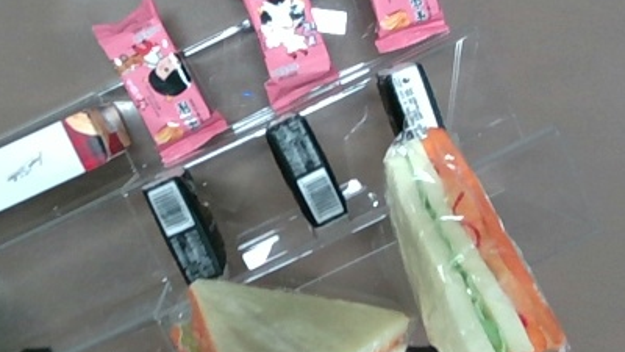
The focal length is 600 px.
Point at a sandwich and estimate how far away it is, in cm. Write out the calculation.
Position in the image: (471, 257)
Opposite edges: (413, 284), (506, 233)
Size in the image = sqrt((506 - 413)**2 + (284 - 233)**2) = 106 px
Actual size ~ 6.1 cm
Distance from the camera = focal length * actual size / size in the image = 600 * 6.1 / 106 = 34.5 cm
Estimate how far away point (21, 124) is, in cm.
52.8
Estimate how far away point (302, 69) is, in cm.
46.8
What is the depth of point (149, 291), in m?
0.54
